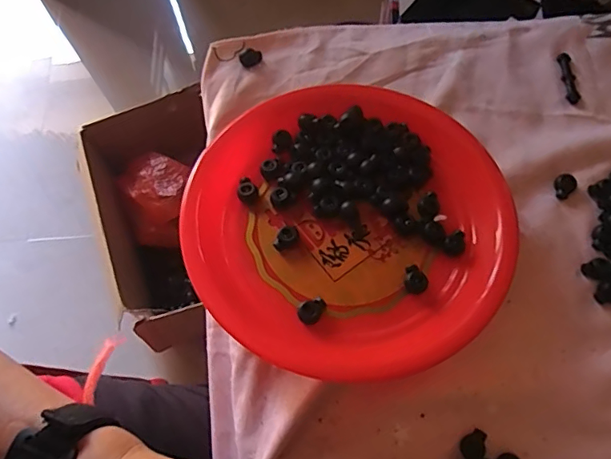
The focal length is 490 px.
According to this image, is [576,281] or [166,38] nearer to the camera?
[576,281]

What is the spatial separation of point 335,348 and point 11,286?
82.3 centimetres

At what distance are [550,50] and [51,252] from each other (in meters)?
0.89

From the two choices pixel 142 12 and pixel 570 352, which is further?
pixel 142 12

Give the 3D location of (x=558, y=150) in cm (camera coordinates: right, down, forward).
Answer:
(23.3, -7.3, 45.1)

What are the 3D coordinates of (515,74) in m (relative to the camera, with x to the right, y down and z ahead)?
(0.204, -0.151, 0.478)

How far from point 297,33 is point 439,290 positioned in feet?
0.95

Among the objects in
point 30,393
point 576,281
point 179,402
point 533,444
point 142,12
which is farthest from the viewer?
point 142,12

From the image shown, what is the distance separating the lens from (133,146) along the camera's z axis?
33.55 inches

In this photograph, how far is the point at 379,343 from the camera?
0.36m

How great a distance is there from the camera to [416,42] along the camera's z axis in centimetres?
49.2

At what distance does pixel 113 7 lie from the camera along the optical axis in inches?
49.50

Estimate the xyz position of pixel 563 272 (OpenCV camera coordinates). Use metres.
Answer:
(0.215, 0.036, 0.409)

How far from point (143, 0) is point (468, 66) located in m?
1.06

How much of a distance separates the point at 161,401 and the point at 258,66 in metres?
0.33

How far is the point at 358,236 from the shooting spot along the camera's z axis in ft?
1.32

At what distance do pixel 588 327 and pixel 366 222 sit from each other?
19.8 cm

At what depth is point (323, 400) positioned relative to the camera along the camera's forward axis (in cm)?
37.8

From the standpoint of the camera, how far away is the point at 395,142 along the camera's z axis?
433 mm

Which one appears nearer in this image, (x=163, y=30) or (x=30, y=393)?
(x=30, y=393)

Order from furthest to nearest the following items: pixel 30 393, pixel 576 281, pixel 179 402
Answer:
pixel 179 402
pixel 576 281
pixel 30 393

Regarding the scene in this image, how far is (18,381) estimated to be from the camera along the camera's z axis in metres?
0.29

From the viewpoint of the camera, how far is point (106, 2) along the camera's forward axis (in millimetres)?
1241
